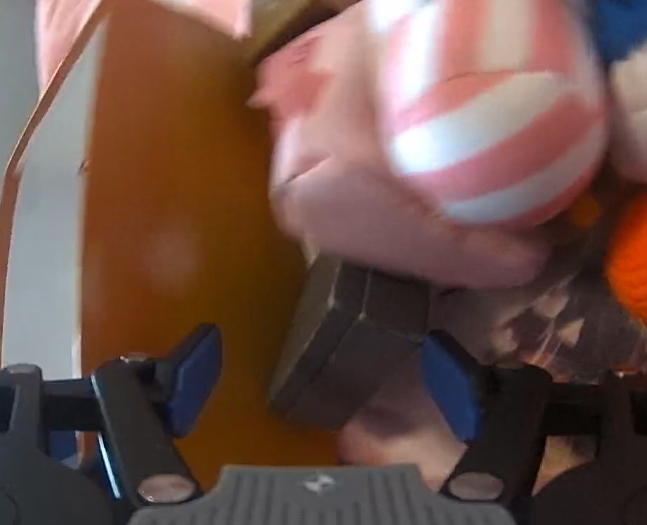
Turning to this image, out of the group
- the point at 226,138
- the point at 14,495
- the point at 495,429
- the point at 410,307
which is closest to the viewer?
the point at 14,495

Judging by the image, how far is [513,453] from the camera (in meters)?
0.067

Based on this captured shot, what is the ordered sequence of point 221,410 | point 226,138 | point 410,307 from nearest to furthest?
1. point 410,307
2. point 221,410
3. point 226,138

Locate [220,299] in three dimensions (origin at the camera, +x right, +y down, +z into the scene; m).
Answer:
(-0.036, 0.013, 0.186)

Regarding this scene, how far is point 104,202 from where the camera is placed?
169 mm

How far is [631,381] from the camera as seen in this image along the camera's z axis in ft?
0.265

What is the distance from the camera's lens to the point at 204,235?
192 millimetres

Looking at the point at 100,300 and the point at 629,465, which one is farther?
the point at 100,300

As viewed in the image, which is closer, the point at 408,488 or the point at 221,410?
the point at 408,488

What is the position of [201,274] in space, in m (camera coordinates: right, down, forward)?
(-0.043, 0.004, 0.185)

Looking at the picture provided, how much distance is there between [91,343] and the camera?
14.6 centimetres

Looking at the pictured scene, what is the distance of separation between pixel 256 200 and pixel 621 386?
0.165 meters

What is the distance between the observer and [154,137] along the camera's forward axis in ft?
0.640

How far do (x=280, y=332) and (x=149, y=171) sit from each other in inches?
3.04

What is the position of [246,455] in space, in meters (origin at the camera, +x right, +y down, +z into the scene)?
(-0.025, 0.064, 0.165)

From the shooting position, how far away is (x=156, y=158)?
192 millimetres

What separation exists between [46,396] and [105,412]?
0.047 ft

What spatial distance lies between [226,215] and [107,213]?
1.95 inches

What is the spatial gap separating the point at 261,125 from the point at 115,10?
0.089 m

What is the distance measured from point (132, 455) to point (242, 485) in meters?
0.018

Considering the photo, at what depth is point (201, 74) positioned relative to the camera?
227mm

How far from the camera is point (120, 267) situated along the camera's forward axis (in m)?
0.164

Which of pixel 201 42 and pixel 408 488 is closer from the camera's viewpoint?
pixel 408 488
